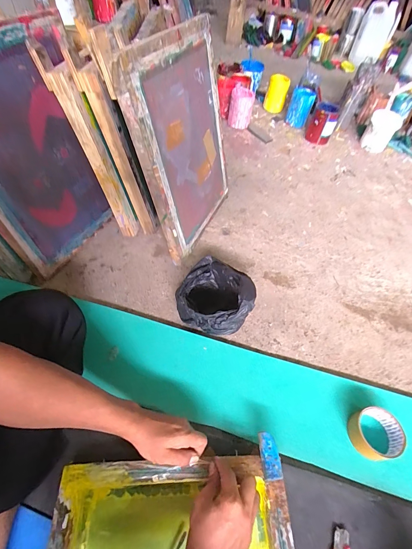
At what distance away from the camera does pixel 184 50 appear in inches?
23.18

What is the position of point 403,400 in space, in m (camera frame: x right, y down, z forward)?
(0.410, 0.262, 0.578)

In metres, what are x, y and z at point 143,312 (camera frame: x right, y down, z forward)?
(-0.153, 0.092, 0.683)

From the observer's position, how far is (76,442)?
1.627ft

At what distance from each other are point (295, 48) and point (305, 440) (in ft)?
7.304

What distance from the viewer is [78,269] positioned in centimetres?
74.1

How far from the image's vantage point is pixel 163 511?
1.494 feet

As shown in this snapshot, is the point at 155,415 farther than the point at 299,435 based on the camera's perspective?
No

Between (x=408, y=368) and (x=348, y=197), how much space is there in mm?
620

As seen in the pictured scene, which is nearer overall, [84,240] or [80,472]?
[80,472]

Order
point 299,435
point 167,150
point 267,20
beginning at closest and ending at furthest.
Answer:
1. point 299,435
2. point 167,150
3. point 267,20

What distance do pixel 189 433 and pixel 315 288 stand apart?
1.652 feet

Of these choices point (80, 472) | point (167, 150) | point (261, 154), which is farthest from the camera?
point (261, 154)

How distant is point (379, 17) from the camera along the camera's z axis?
1.689 metres

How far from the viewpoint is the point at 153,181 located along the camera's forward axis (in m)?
0.593

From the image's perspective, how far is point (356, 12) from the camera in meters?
1.743

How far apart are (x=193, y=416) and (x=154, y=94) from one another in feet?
2.056

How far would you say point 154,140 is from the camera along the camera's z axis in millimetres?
554

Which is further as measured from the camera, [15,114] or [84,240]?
[84,240]

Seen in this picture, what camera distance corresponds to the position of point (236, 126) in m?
1.212

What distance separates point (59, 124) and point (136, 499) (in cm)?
76.0

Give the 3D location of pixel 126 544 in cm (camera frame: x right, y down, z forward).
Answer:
(-12.1, 41.3, 42.7)

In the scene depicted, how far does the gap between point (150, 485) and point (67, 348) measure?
0.907 feet
